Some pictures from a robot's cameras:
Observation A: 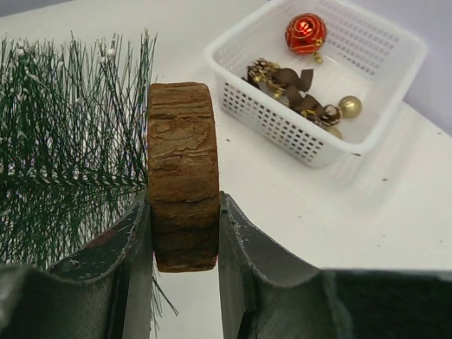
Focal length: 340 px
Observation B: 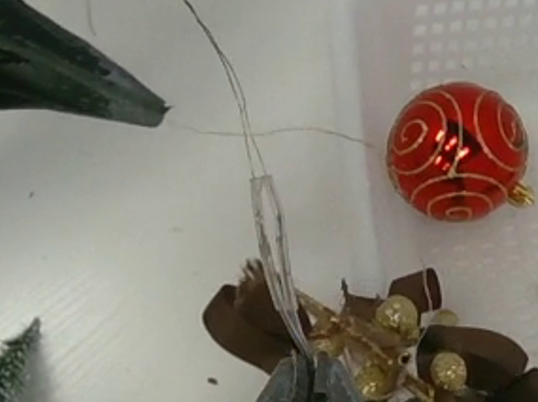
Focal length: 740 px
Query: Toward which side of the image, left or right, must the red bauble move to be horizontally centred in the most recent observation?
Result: left
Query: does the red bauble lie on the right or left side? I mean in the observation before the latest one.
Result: right
